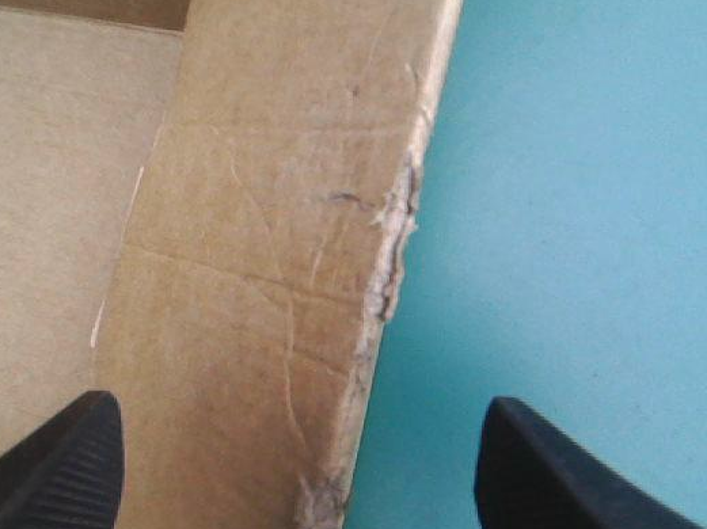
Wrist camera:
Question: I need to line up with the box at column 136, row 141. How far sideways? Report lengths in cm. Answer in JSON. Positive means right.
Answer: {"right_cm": -5.9}

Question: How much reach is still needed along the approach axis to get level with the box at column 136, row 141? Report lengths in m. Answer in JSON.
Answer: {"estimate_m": 0.143}

